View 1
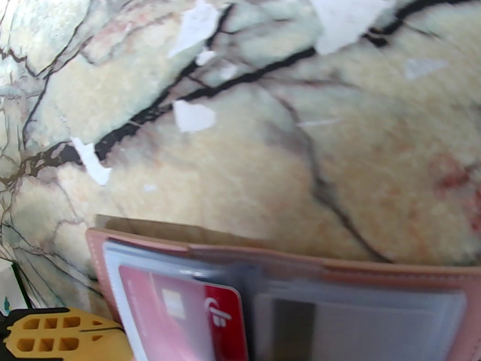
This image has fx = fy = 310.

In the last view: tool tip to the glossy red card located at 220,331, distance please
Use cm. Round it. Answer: Around 1cm.
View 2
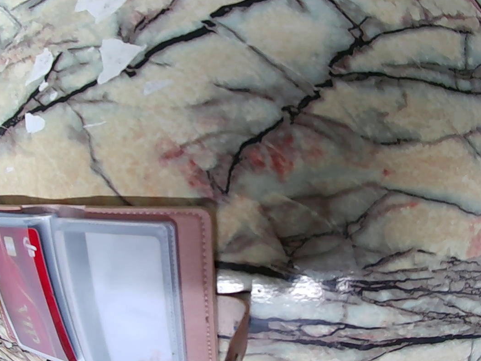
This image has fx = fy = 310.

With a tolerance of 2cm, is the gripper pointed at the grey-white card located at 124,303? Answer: Nope.
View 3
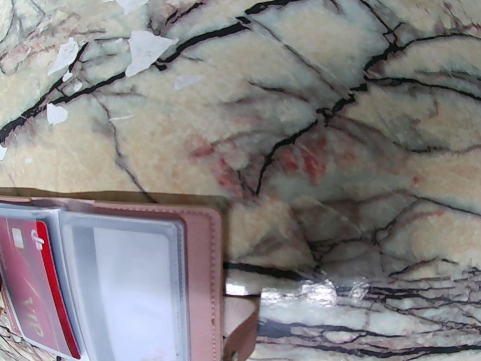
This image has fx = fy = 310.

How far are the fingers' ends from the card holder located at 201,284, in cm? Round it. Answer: Around 4cm.
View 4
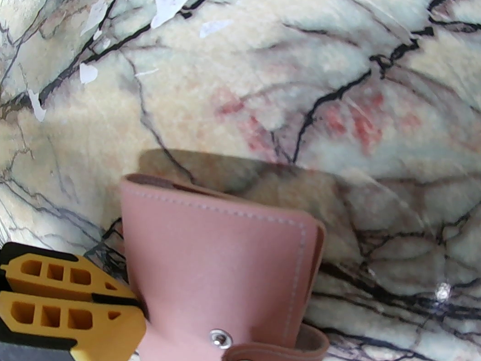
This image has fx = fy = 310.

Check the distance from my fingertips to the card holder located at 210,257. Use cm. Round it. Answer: Around 3cm.
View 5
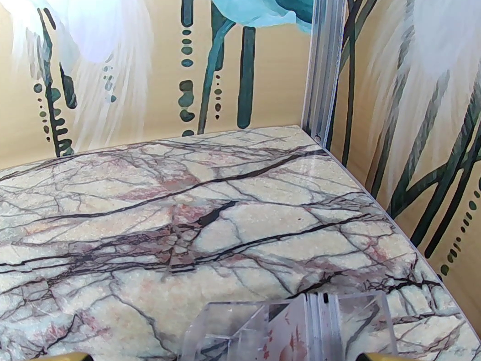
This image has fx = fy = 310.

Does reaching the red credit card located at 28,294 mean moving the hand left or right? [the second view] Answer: Left.
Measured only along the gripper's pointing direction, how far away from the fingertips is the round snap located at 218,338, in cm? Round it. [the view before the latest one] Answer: Around 1cm.
